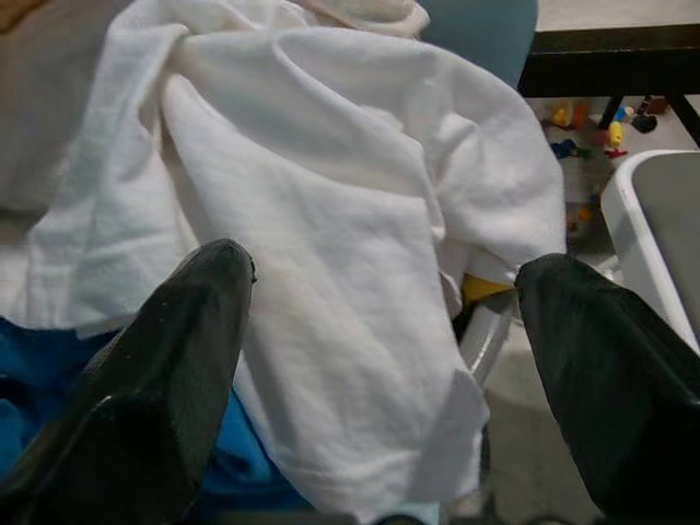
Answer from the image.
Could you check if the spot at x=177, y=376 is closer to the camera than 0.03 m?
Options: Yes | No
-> No
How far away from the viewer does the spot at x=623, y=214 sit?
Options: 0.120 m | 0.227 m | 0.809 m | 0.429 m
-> 0.429 m
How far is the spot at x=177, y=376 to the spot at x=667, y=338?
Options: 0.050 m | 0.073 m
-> 0.073 m
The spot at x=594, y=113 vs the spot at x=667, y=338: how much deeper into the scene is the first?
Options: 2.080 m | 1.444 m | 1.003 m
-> 1.003 m
